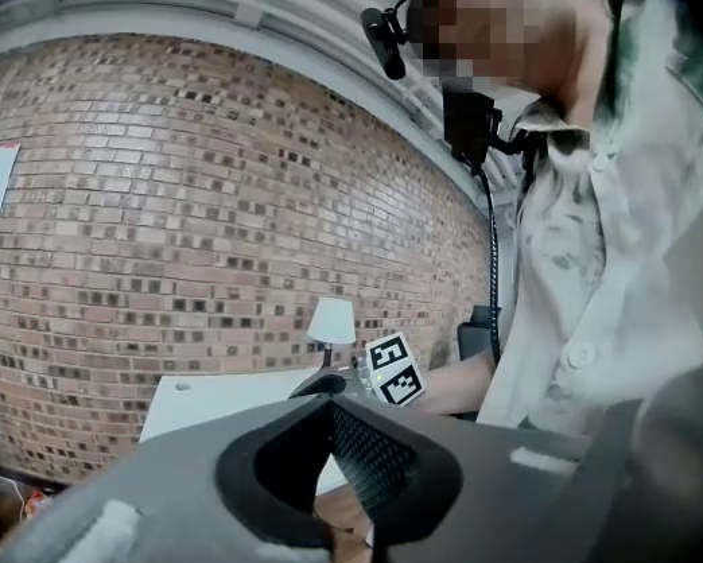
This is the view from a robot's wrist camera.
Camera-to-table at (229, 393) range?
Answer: It's about 56.4 centimetres away.
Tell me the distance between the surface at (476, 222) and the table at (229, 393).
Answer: Roughly 273.0 centimetres in a straight line.
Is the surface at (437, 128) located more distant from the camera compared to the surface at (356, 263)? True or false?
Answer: True.
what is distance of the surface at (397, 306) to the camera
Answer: That's 132.7 centimetres.
